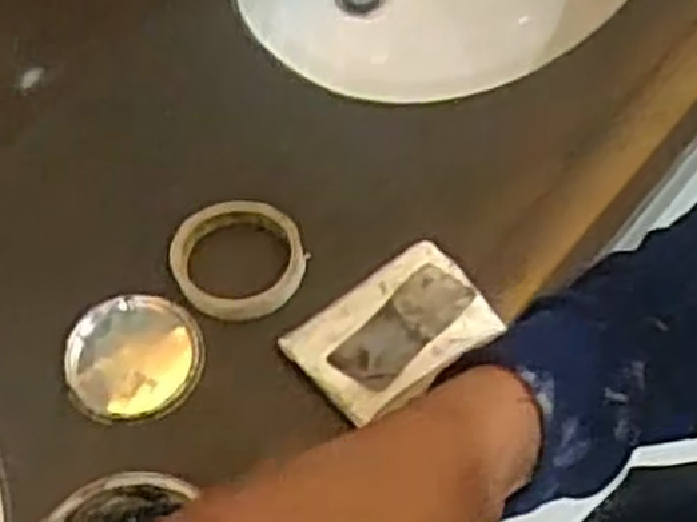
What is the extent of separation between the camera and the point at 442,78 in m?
1.079

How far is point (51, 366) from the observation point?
91.2cm

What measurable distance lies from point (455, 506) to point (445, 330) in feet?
1.339

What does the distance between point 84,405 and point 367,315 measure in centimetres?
20.3

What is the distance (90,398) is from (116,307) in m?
0.068

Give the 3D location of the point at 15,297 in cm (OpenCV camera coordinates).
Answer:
(-27.7, 3.1, 88.9)

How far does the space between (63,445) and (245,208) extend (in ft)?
1.009

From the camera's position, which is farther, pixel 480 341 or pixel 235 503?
pixel 480 341

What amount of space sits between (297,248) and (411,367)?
0.129 m

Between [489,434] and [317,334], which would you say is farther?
[317,334]

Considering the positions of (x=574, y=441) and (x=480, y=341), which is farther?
(x=480, y=341)

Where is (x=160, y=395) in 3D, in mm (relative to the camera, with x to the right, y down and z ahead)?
(-129, 93, 727)

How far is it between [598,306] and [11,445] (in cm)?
66.7

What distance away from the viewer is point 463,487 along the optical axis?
31.3 centimetres

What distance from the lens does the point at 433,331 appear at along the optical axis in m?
0.715

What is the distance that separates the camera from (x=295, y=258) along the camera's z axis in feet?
2.494

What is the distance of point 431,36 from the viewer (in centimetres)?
107.6

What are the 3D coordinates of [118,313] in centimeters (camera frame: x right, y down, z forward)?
(-16.2, 3.7, 74.9)

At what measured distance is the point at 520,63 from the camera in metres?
1.099

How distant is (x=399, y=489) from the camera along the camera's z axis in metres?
0.304

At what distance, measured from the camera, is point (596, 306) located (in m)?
0.384

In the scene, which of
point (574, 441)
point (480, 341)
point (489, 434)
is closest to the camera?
point (489, 434)

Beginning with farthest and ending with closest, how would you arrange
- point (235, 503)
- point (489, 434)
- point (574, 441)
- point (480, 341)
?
point (480, 341) > point (574, 441) > point (489, 434) > point (235, 503)
